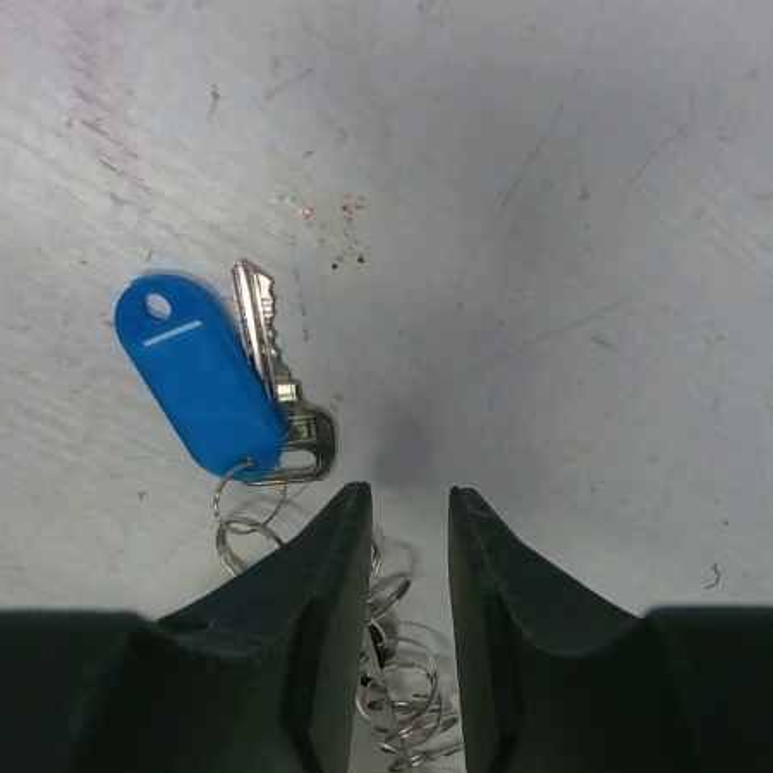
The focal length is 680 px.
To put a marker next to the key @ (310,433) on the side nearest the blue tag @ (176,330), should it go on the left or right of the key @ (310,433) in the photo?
left
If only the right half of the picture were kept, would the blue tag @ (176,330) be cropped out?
yes
